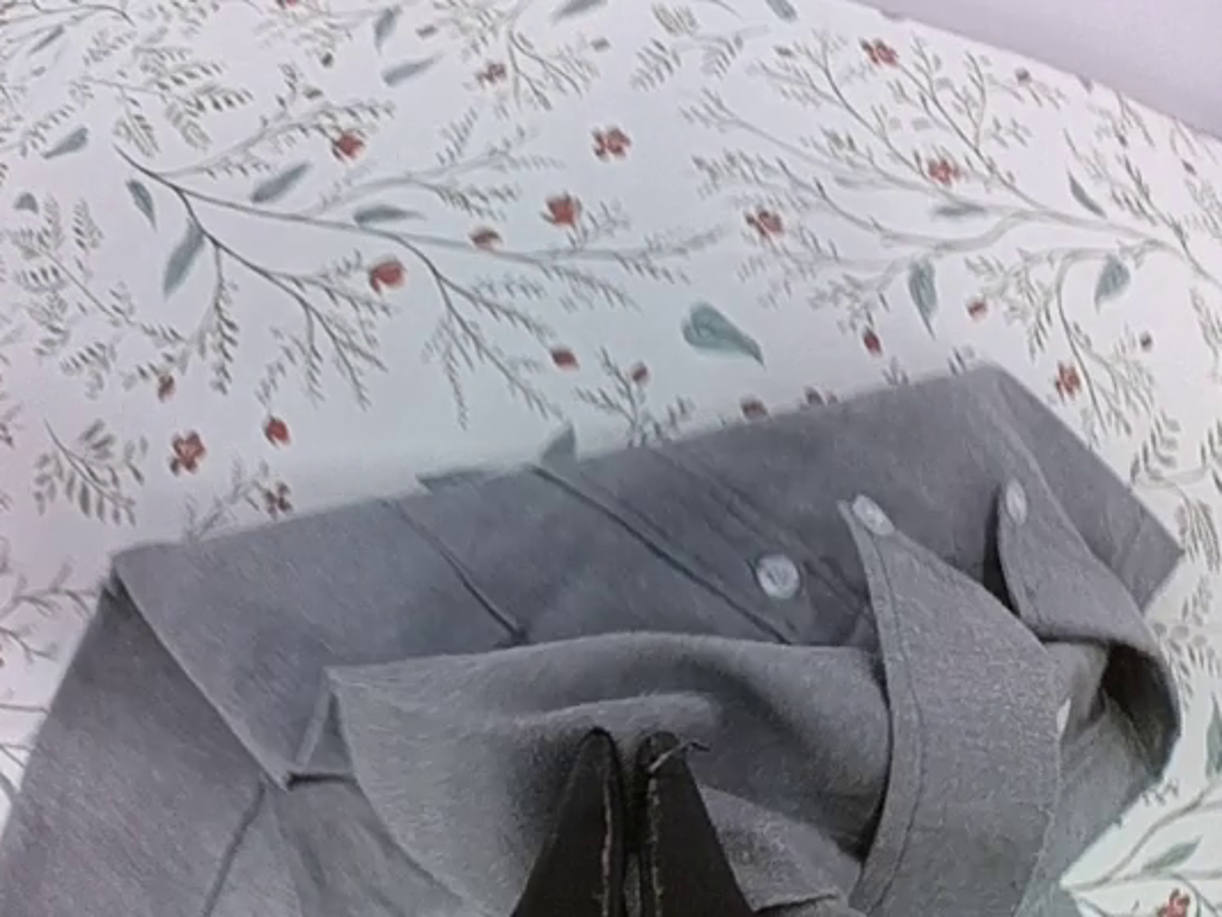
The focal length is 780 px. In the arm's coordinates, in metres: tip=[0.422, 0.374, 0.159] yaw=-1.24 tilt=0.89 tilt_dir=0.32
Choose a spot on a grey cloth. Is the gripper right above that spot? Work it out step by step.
Grey cloth: pixel (319, 716)
Going straight down, the gripper lands at: (629, 733)
Offset right in the image ≈ -0.097 m
Offset up in the image ≈ 0.003 m
Image right, in the arm's axes = (cos(yaw), sin(yaw)) = (cos(-1.24), sin(-1.24)) = (0.325, -0.946)
Image up, in the arm's axes = (-sin(yaw), cos(yaw)) = (0.946, 0.325)
Move = offset right * image right + offset up * image up = -0.097 * (0.325, -0.946) + 0.003 * (0.946, 0.325) = (-0.029, 0.093) m
Target = tip + move = (0.422, 0.374) + (-0.029, 0.093) = (0.393, 0.467) m
Length of the move = sqrt((-0.029)^2 + 0.093^2) = 0.097 m
Lined up (within 0.02 m)? 0.097 >= 0.02, so no
